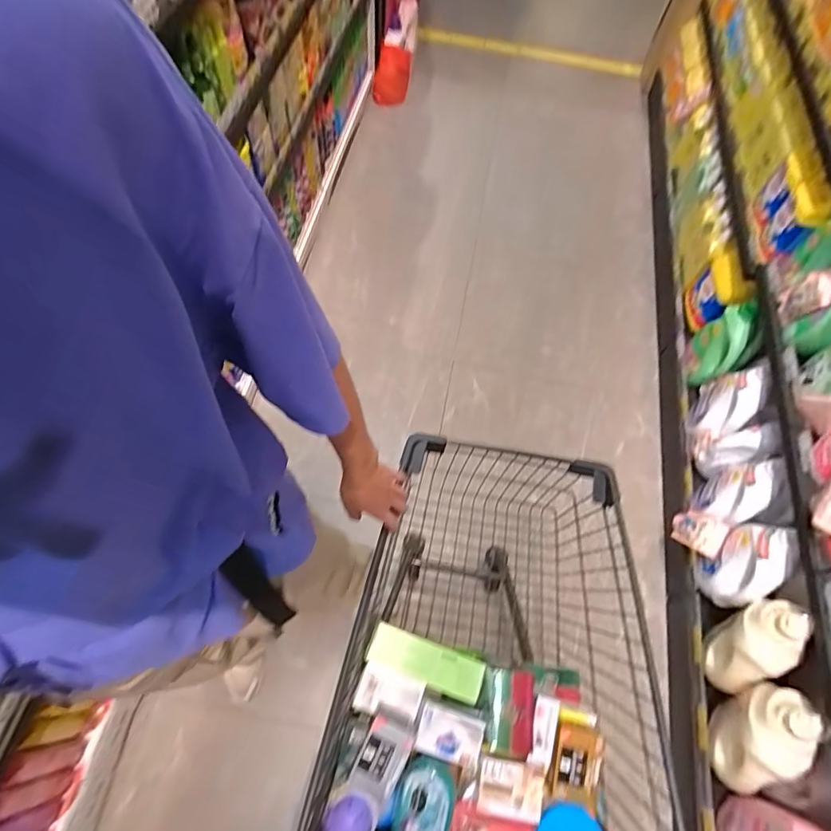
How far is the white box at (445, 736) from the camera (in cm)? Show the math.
Endpoints: (418, 725), (482, 744)
True size ≈ 10.1 cm
Size in pixels = √((482 - 418)² + (744 - 725)²) = 67 px
Focal length ≈ 490 px
Distance from the camera = focal length × true size / size in pixels = 490 × 10.1 / 67 = 73.9 cm
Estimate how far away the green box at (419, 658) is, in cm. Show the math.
Endpoints: (371, 640), (482, 684)
True size ≈ 19.3 cm
Size in pixels = √((482 - 371)² + (684 - 640)²) = 119 px
Distance from the camera = focal length × true size / size in pixels = 490 × 19.3 / 119 = 79.5 cm
